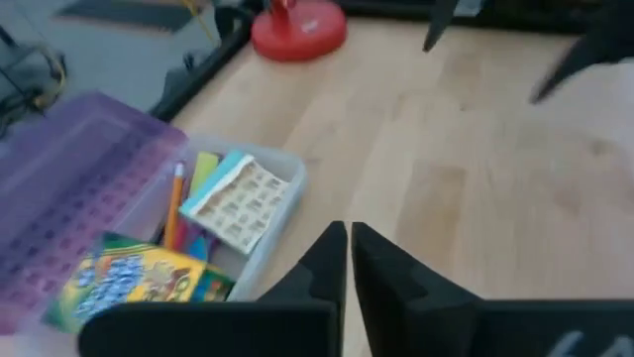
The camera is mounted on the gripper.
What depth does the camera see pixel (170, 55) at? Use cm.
Roughly 231.5 cm from the viewpoint.
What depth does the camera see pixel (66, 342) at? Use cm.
Roughly 22.5 cm from the viewpoint.
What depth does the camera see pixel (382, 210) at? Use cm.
Roughly 28.9 cm from the viewpoint.
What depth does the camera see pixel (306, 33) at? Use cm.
Roughly 45.5 cm from the viewpoint.
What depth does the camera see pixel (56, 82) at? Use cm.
Roughly 221.6 cm from the viewpoint.
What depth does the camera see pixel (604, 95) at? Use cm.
Roughly 35.1 cm from the viewpoint.
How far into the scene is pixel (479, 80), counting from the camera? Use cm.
Close to 39.0 cm.
